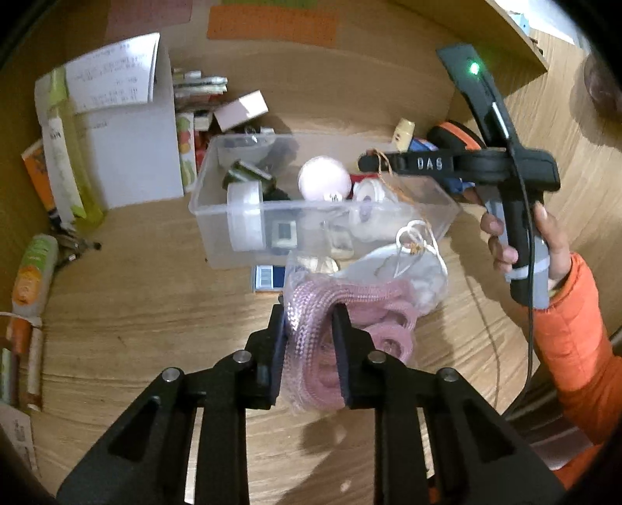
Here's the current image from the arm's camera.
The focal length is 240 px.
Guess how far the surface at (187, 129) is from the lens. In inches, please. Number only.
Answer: 9.4
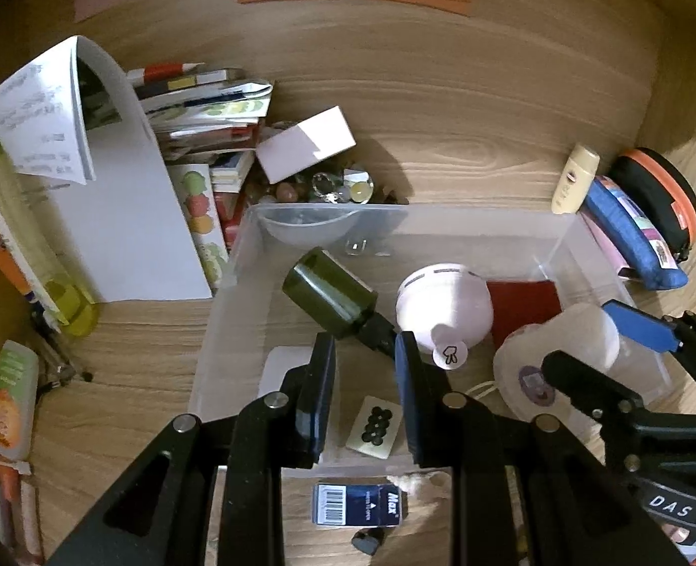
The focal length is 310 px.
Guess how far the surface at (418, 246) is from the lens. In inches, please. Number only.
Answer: 9.1
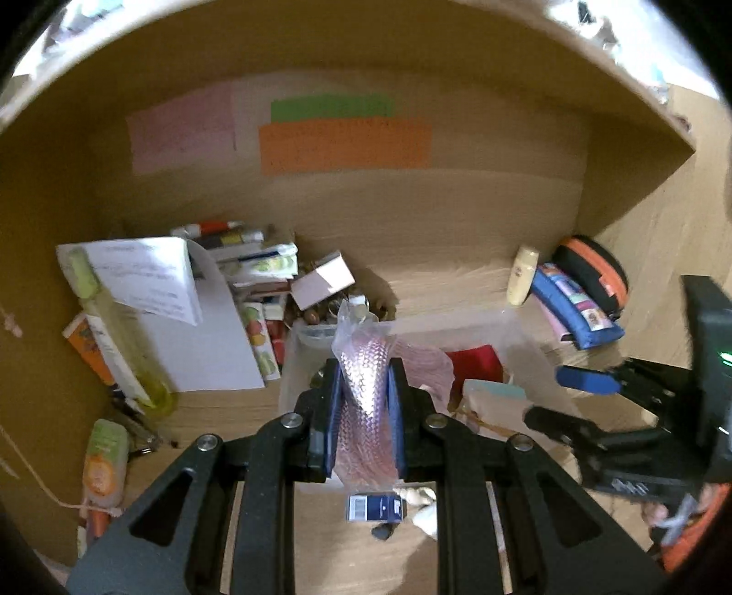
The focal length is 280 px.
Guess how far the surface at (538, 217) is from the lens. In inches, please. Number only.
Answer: 15.7
